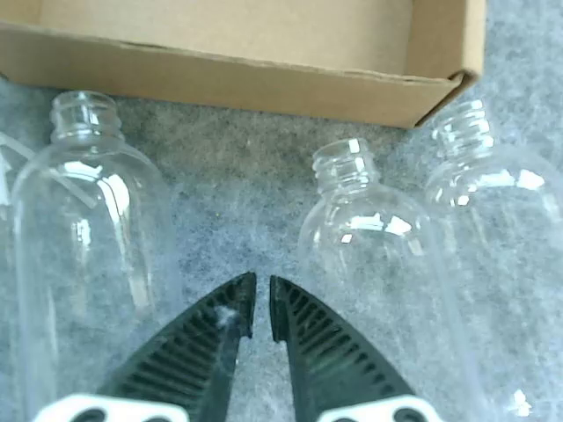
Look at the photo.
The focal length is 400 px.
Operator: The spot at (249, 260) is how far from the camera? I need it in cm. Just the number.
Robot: 13.8
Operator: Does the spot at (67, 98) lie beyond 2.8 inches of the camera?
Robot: Yes
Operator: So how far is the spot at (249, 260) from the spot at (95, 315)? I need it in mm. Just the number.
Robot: 53
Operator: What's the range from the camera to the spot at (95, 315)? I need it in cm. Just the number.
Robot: 13.2
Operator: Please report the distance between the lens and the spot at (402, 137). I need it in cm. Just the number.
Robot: 14.8
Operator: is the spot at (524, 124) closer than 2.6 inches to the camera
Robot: No
